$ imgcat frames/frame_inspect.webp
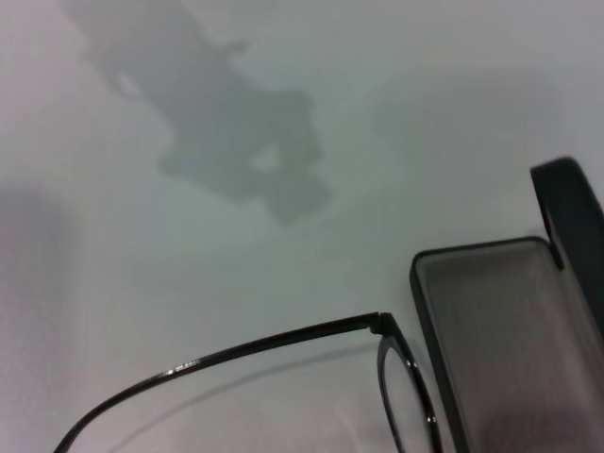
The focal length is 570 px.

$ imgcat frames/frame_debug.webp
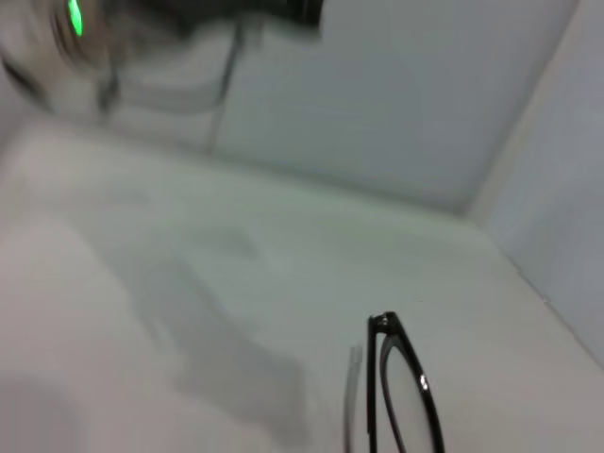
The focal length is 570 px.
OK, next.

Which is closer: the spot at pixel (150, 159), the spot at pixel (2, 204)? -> The spot at pixel (2, 204).
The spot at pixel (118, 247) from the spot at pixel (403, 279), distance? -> 28.9 cm.
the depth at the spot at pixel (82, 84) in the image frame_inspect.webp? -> 35.0 cm.
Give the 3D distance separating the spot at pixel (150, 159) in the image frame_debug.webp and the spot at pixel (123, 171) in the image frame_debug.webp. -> 5.4 cm.
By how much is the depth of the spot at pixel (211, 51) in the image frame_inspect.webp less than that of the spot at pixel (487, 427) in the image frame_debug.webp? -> 7.3 cm.
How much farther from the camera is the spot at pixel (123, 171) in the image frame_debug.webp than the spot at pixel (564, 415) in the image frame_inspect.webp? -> 37.4 cm.
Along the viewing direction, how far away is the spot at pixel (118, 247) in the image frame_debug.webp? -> 49.9 cm.
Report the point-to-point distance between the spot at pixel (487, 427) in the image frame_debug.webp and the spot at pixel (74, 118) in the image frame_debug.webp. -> 55.8 cm.
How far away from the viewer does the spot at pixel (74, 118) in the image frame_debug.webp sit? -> 68.5 cm.
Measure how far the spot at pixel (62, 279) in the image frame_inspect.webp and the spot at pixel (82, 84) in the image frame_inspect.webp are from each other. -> 13.1 cm.
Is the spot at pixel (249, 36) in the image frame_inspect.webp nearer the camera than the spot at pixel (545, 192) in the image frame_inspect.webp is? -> No.
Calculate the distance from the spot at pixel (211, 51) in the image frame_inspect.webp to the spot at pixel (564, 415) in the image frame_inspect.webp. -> 28.2 cm.
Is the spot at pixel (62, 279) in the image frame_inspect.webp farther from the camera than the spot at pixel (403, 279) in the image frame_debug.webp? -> No.
